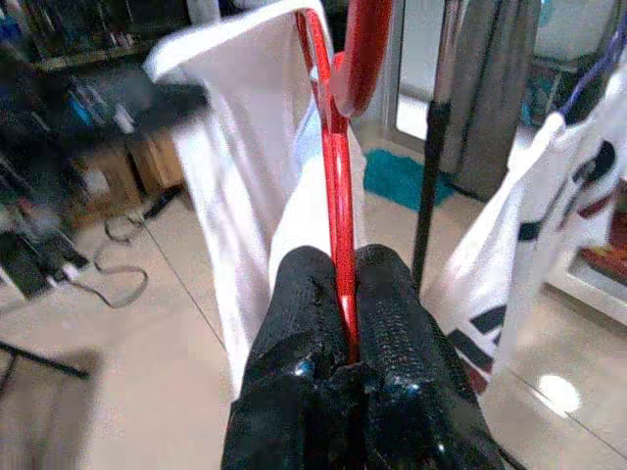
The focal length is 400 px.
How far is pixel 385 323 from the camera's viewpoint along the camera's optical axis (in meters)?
0.07

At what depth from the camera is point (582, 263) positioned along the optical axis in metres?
1.10

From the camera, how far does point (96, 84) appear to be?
0.17 meters

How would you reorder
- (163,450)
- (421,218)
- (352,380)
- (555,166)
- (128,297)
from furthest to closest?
(128,297), (163,450), (421,218), (555,166), (352,380)

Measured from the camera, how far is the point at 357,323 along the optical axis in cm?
7.4

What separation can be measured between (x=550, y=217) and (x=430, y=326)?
40.5cm

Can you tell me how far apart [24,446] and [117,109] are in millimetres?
1075

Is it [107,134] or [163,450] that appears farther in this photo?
[163,450]

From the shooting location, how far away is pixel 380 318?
68 millimetres

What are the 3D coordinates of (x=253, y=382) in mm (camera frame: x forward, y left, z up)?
(62, 10, -24)

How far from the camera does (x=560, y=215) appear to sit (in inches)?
16.79

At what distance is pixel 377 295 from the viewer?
7.3 centimetres

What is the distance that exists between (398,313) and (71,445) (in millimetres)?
1110

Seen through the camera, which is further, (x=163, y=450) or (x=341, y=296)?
(x=163, y=450)

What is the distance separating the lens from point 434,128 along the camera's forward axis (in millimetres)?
519

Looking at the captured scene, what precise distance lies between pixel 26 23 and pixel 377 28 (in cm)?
156.5

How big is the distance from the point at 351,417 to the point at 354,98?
53mm

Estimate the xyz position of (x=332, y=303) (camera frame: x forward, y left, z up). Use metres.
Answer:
(0.073, -0.003, -0.013)

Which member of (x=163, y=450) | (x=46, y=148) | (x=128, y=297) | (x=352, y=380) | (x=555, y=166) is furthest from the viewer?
(x=128, y=297)

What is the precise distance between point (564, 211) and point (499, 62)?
95.0 cm

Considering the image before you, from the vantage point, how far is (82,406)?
3.146 ft

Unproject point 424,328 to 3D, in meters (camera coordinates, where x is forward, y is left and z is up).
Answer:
(0.067, -0.019, -0.017)

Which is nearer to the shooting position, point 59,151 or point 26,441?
point 59,151
